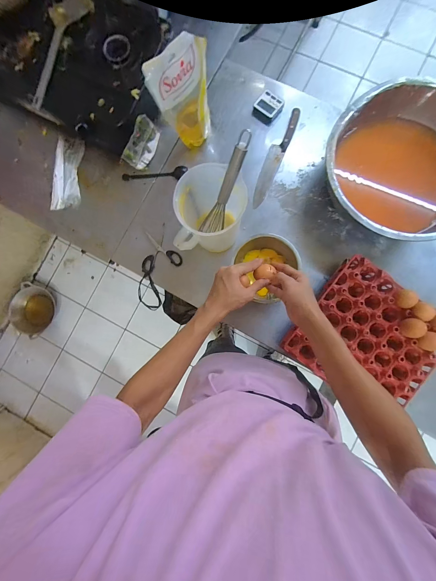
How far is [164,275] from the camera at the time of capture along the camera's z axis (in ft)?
2.338

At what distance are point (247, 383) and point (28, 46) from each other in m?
1.021

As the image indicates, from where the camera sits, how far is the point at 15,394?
1715 mm

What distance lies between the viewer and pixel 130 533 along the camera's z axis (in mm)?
181

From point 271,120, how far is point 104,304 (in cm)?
144.6

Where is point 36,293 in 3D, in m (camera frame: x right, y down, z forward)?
(-1.221, 0.020, 1.661)

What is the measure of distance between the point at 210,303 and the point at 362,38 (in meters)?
2.417

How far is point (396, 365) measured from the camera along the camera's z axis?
577 mm

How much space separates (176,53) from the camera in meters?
0.488

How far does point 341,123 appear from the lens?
57.8 cm

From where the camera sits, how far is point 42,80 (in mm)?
643

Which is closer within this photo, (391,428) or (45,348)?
(391,428)

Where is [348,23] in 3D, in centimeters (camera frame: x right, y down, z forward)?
(92.5, -188.6, 175.0)

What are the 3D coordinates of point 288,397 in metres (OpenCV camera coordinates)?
(0.129, 0.195, 0.451)

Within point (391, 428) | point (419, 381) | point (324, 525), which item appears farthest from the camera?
point (419, 381)

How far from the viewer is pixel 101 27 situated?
2.098 feet

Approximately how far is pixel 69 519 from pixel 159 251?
60.6 centimetres

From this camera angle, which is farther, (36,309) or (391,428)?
(36,309)

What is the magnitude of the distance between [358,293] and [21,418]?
216.9cm

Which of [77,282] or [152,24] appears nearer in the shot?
[152,24]

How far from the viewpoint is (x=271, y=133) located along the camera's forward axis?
711mm

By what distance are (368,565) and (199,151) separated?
870 mm

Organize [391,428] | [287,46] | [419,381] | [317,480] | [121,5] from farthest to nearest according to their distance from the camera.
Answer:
[287,46] → [121,5] → [419,381] → [391,428] → [317,480]
